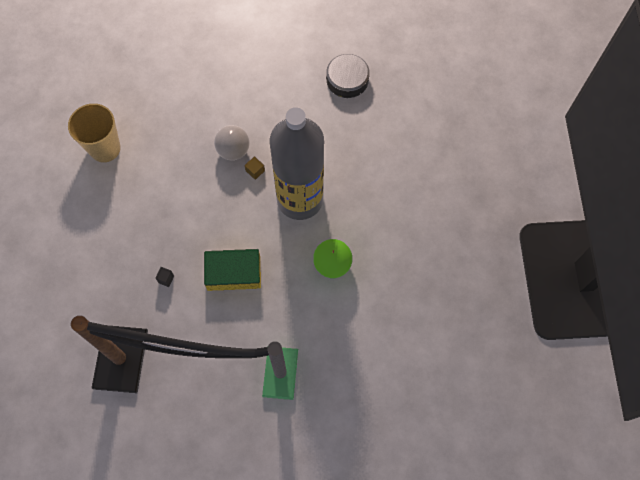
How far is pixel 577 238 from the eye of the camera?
142.2cm

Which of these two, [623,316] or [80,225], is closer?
[623,316]

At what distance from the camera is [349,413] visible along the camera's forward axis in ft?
4.331

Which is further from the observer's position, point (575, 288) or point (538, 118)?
point (538, 118)

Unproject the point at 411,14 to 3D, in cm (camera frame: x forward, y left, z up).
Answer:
(160.5, -19.0, 46.8)

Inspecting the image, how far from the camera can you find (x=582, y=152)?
130.9 centimetres

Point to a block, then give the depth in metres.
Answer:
(164, 276), 1.370 metres

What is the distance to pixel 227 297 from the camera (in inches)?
54.77

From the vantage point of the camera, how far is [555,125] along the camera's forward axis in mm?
1515

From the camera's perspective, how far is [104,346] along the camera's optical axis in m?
1.215

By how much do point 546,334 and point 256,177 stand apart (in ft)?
1.973

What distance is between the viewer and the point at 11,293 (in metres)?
1.393

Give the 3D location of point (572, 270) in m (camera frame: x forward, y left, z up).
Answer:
(1.400, -0.457, -0.055)

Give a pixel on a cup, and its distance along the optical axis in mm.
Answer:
(95, 129), 1477 mm

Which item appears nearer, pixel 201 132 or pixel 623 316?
pixel 623 316

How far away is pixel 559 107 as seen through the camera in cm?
152.9

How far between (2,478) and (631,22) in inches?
47.62

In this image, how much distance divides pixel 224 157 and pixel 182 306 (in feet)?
0.951

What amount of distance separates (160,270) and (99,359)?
0.185 m
